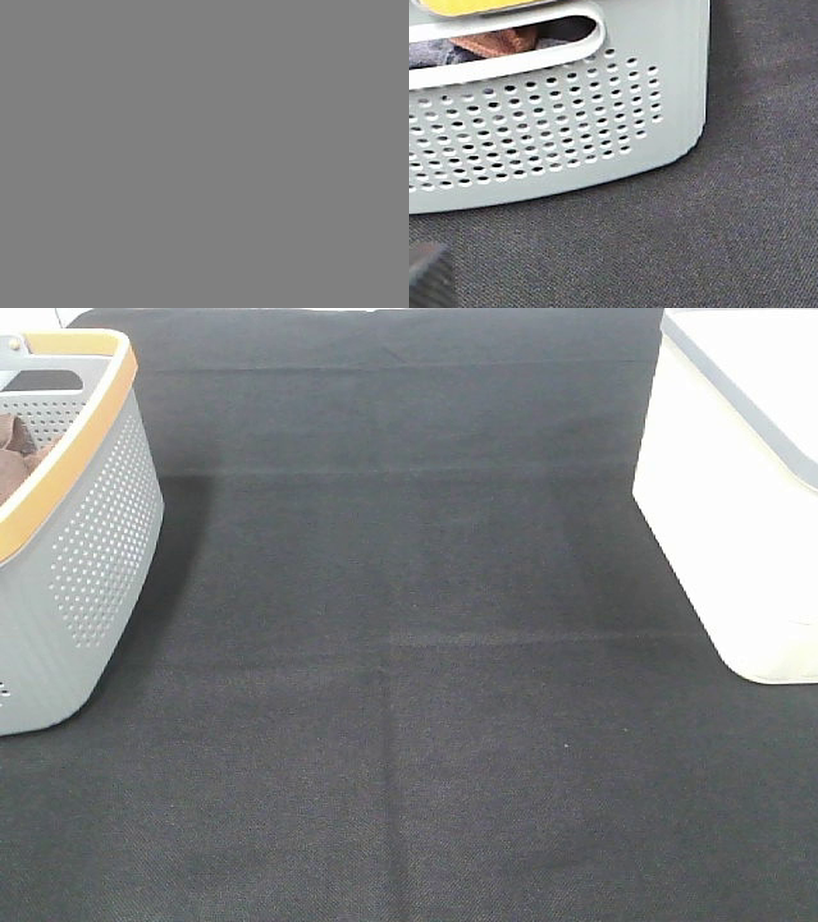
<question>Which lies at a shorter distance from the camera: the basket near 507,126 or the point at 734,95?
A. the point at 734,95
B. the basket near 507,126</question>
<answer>B</answer>
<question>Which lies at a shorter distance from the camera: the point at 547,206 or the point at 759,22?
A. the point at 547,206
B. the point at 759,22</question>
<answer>A</answer>
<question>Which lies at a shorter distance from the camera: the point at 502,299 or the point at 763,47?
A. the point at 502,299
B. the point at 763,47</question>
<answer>A</answer>
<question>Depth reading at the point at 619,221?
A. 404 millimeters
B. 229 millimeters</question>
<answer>A</answer>
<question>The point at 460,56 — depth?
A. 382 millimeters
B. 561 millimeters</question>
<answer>A</answer>
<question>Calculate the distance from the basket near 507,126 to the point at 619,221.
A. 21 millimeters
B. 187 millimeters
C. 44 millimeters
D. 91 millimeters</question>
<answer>D</answer>
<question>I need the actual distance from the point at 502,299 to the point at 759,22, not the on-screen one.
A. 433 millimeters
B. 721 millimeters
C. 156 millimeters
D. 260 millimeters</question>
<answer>D</answer>
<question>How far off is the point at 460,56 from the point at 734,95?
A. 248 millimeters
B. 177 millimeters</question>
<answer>B</answer>
